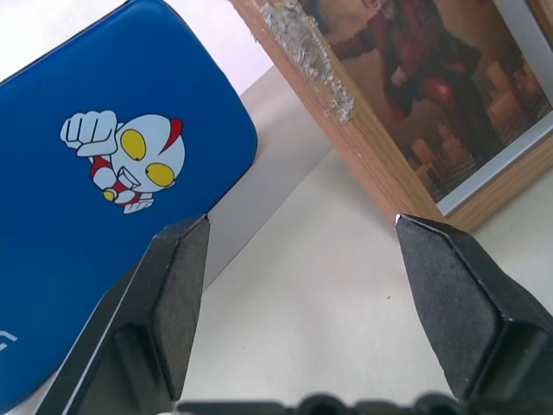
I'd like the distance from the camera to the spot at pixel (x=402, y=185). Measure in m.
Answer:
~0.144 m
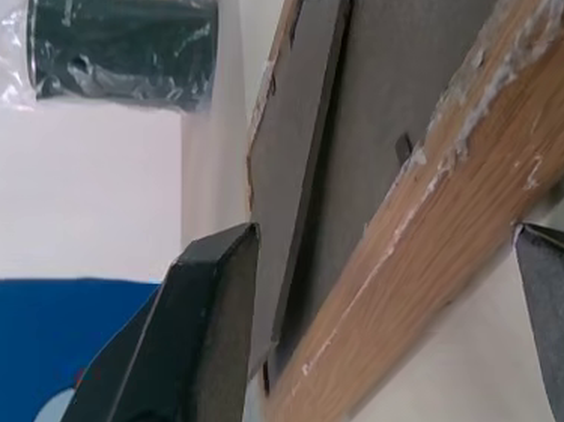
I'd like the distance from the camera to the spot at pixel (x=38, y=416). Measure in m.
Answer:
~0.320 m
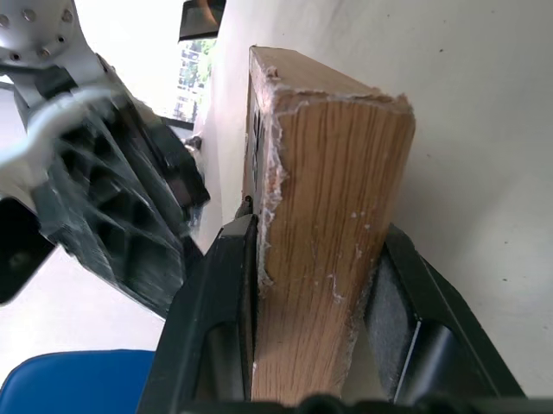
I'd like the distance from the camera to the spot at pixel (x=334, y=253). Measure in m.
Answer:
~0.072 m
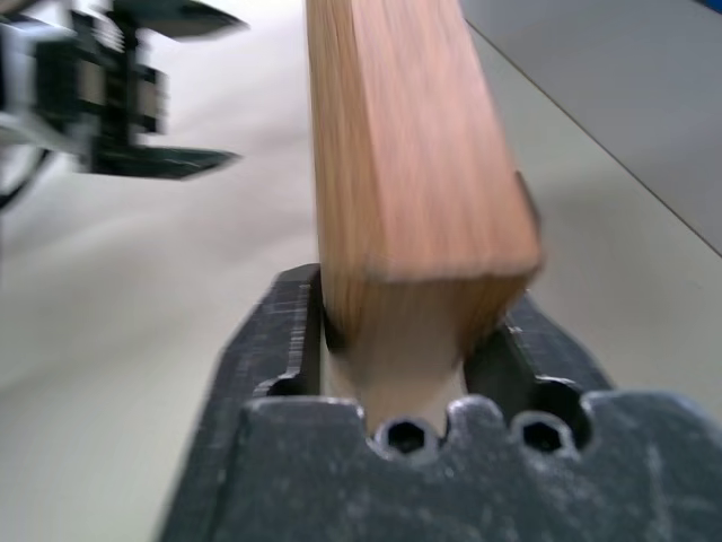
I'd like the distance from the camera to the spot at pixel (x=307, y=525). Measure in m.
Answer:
~0.044 m
